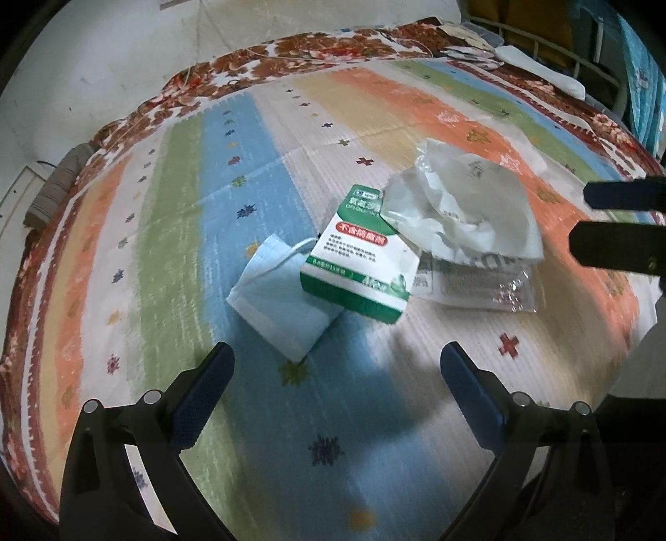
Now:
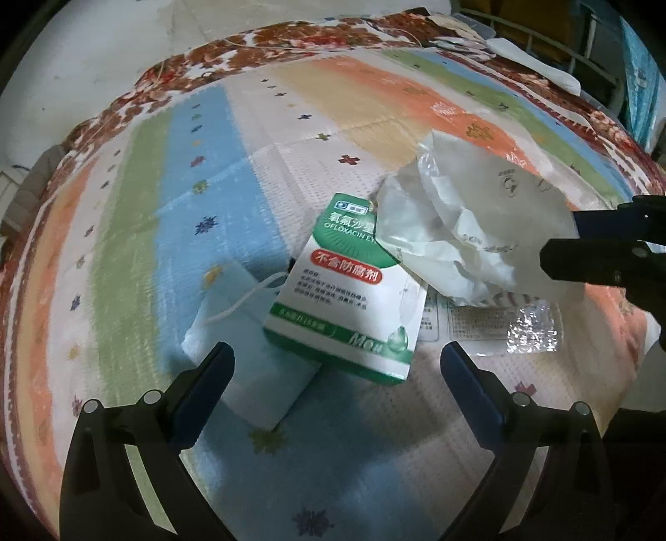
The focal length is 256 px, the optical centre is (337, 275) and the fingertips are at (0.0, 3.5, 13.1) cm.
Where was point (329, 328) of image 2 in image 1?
[348, 273]
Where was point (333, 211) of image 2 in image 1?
[352, 197]
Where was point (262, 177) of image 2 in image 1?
[293, 173]
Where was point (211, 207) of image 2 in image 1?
[250, 197]
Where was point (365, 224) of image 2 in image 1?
[376, 206]
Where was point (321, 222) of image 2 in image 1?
[343, 204]
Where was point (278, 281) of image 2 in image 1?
[309, 248]
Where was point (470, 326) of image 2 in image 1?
[458, 285]
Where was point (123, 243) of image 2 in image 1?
[168, 226]
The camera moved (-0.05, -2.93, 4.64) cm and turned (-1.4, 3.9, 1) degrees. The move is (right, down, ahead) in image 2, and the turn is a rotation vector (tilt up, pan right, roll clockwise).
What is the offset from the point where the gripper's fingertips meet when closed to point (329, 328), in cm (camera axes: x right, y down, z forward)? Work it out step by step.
In image 1: (348, 273)
Lens distortion: small
With the camera's turn undone = (348, 273) rotated by (1.4, -3.9, -1) degrees = (330, 267)
Shift in y = 267 - 328 = -61 px
Pixels from centre = 267 - 275 = -8 px
Depth = (focal length * move down - pixels from centre * move ahead) / shift = (256 * (-2.93) - (-8) * 4.64) / (-61) = (-750.08 - (-37.12)) / (-61) = -712.96 / (-61) = 11.7 cm
Right of the camera = (x - centre x) * depth / focal length = (329 - 337) * 11.7 / 256 = -0.4 cm
Down from the camera = (y - centre y) * depth / focal length = (328 - 275) * 11.7 / 256 = 2.4 cm
Offset = (right, down, depth) - fingertips = (-0.4, 2.4, 11.7) - (0.0, 3.5, 13.1) = (-0.4, -1.1, -1.4) cm
Between the fingers? maybe
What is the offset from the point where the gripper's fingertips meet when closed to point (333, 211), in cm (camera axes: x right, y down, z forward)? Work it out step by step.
In image 1: (352, 197)
Lens distortion: too large to triangulate
Depth by eye: about 15.0 cm
Right of the camera = (x - centre x) * depth / focal length = (333 - 337) * 15.0 / 256 = -0.2 cm
Down from the camera = (y - centre y) * depth / focal length = (211 - 275) * 15.0 / 256 = -3.8 cm
Offset = (right, down, depth) - fingertips = (-0.2, -3.8, 15.0) - (0.0, 3.5, 13.1) = (-0.2, -7.3, 1.9) cm
Between the fingers? no
